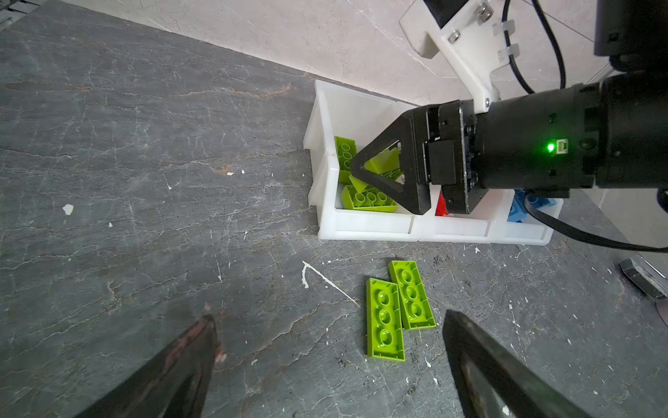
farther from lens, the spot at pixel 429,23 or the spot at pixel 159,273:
the spot at pixel 159,273
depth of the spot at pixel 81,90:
0.263 m
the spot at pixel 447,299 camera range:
0.270 m
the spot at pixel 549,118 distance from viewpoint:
0.132 m
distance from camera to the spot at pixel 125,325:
0.166 m
